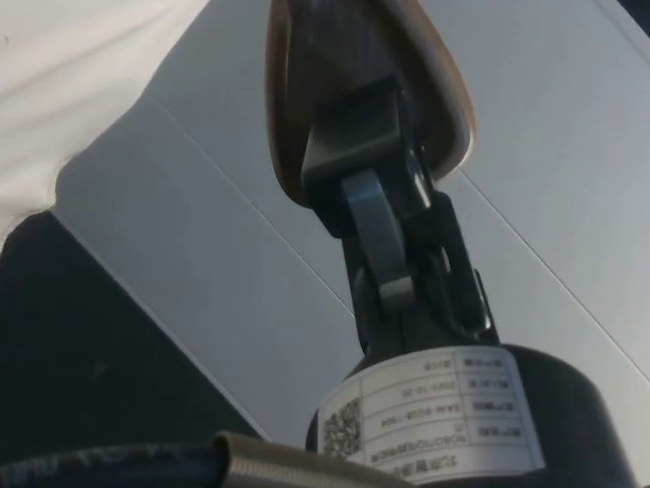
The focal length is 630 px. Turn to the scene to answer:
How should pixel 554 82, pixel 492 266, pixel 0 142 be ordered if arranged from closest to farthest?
pixel 0 142 < pixel 554 82 < pixel 492 266

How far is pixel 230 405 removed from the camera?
5.624 feet

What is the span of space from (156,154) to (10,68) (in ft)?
3.203

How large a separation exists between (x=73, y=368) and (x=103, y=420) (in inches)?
5.76

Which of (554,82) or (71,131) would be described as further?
(554,82)

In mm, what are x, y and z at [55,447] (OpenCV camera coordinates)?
(-626, 474, 1476)

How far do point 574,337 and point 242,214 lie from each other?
2.686 ft

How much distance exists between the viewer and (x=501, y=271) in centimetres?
142.5

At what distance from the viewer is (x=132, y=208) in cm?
158.5

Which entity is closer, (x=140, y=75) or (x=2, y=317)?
(x=140, y=75)

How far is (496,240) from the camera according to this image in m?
1.408

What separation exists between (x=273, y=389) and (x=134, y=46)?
1134 mm

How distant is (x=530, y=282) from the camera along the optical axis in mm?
1420

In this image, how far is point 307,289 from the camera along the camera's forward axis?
1.553m

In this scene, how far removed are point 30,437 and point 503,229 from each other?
1.166m

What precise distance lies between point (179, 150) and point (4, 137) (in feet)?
2.827

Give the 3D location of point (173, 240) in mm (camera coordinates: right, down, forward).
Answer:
(-381, -8, 1591)

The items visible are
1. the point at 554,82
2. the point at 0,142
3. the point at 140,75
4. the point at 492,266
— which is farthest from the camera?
the point at 492,266

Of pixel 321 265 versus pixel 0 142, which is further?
pixel 321 265

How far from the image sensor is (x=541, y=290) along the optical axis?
1422mm

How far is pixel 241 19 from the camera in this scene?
53.74 inches

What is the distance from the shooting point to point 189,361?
1694 mm

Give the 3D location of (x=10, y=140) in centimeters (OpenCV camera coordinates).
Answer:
(-32.9, -10.8, 67.1)
